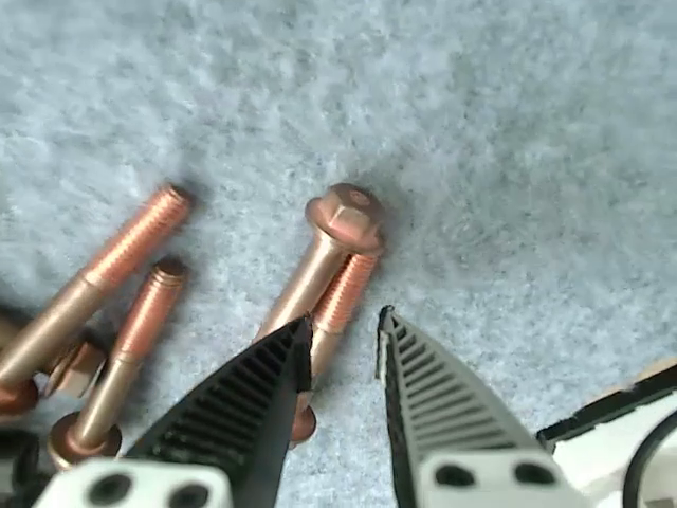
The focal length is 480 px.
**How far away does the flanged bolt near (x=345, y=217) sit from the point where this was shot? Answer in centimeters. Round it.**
About 12 centimeters from the camera.

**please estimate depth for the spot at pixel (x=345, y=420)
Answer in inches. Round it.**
About 7 inches from the camera.

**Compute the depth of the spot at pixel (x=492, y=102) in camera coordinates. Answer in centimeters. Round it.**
11 centimeters.

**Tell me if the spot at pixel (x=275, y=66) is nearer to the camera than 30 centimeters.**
yes

